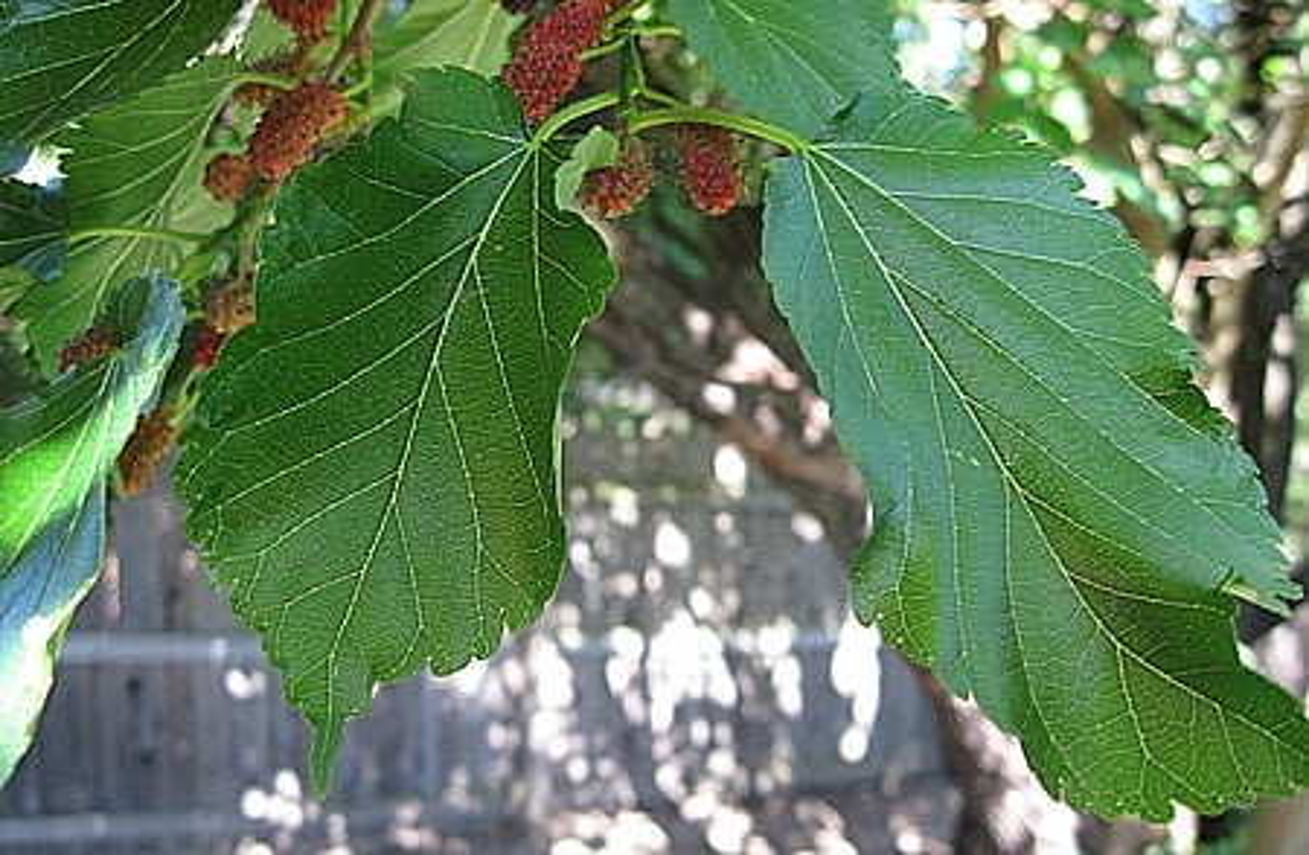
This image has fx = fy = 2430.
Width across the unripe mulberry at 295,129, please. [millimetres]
10 mm

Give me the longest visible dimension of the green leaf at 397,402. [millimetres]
117 mm

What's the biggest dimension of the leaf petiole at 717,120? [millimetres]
32 mm

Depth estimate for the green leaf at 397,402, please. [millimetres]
390 mm

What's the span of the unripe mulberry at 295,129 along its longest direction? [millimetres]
20 mm

